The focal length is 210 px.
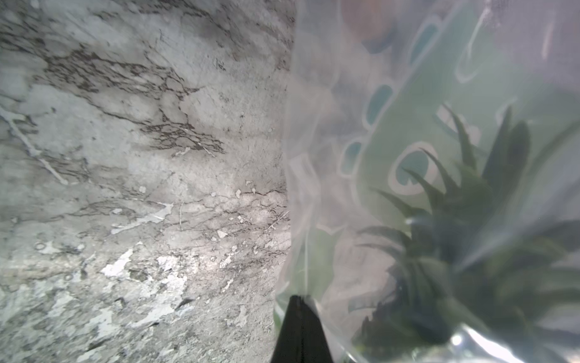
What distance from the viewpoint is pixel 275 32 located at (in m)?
0.21

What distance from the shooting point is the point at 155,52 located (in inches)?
6.39

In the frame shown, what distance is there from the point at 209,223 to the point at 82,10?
0.17m

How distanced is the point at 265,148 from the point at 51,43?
6.48 inches

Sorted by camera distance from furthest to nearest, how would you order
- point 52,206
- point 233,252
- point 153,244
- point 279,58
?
1. point 233,252
2. point 279,58
3. point 153,244
4. point 52,206

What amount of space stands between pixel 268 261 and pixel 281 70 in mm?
223

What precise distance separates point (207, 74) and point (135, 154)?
8.5 centimetres

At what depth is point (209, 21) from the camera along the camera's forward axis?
17.6 centimetres

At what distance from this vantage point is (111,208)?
0.17 m

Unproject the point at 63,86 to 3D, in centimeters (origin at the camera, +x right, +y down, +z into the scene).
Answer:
(-14.5, -5.7, 14.1)

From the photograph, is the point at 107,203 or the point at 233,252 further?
the point at 233,252

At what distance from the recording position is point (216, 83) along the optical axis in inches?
7.55

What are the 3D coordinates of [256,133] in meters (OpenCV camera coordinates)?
(-0.035, -0.048, 0.227)

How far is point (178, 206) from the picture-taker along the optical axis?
0.20 m

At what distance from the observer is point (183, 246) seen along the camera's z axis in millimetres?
215

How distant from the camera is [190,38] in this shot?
6.76 inches

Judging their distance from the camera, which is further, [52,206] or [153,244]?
[153,244]

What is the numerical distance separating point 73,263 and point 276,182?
0.19m

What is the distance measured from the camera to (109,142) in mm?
161

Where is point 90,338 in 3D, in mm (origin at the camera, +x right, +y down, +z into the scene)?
(-175, 129, 189)

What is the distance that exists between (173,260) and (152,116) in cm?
13.0

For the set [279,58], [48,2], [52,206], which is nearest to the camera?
[48,2]

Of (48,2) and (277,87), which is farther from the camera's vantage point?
(277,87)
